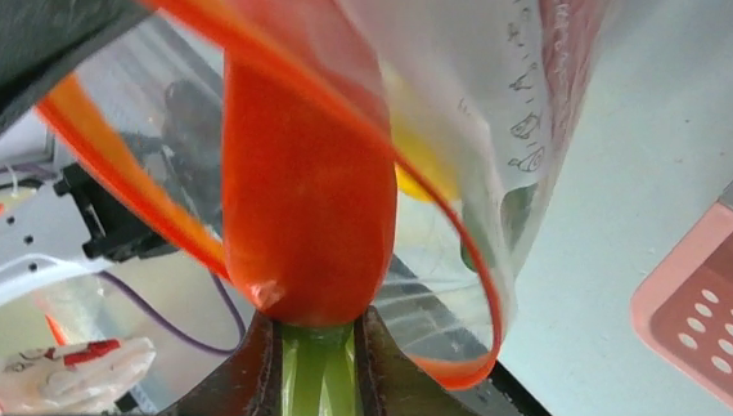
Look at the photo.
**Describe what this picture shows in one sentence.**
A close-up wrist-camera view shows a smooth orange-red object in front of the gripper at the opening of a clear plastic bag with an orange rim, with a pink perforated container on the pale surface at right.

**For this image, is the point near (305, 183) less than 200 mm away from the camera? True or false?**
true

**Which one is deeper in the image, the surface at (103, 285) or the surface at (374, 374)? Use a full sentence.**
Between the surface at (374, 374) and the surface at (103, 285), the greater distance from the camera belongs to the surface at (103, 285).

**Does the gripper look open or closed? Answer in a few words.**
Partly open, around something green

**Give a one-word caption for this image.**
Bagging

